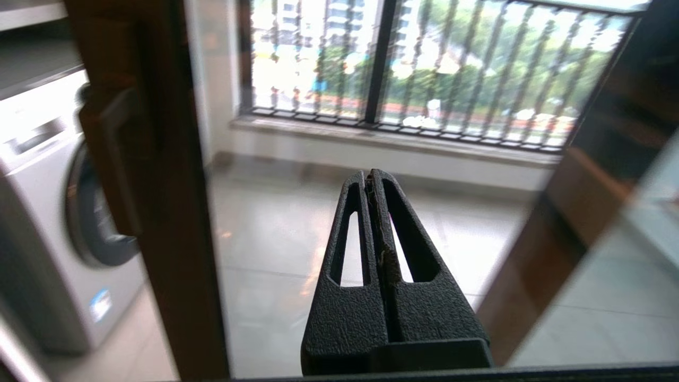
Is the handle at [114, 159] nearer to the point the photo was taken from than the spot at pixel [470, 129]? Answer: yes
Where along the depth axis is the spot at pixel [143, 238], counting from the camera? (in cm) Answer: 36.5 centimeters
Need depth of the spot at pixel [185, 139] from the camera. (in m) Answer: 0.311 meters
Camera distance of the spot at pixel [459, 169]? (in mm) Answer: 2125 millimeters
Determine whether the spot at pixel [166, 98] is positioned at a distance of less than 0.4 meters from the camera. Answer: yes
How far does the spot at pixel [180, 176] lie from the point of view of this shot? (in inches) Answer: 13.0 inches
